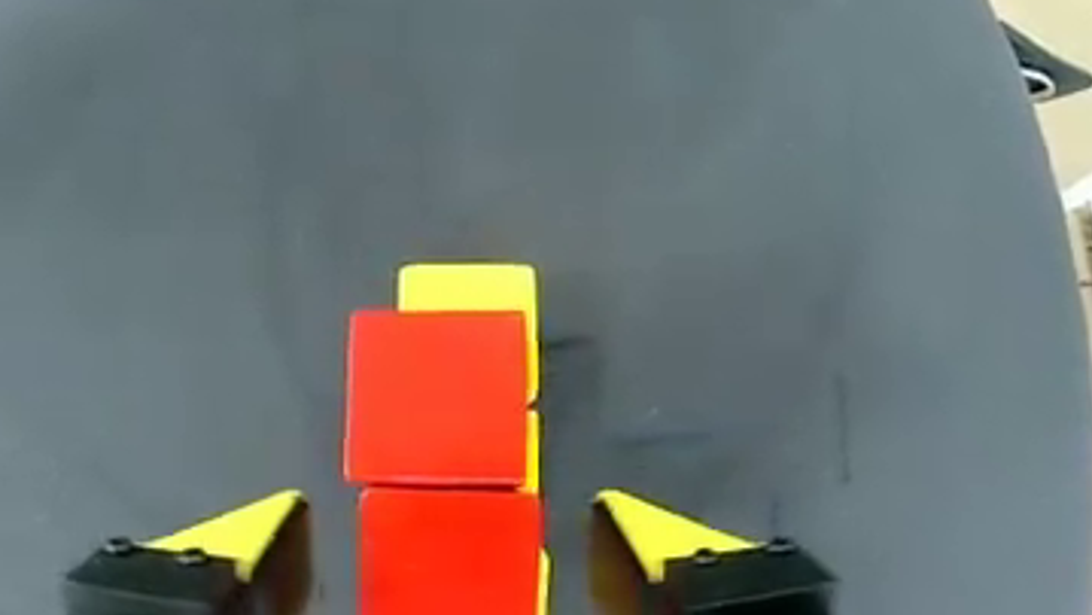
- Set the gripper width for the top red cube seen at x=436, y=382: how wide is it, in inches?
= 1.2
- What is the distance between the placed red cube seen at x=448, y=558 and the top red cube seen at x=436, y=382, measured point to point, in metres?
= 0.038
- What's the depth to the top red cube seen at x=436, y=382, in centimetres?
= 10.7
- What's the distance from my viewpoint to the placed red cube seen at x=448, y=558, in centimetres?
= 11.5
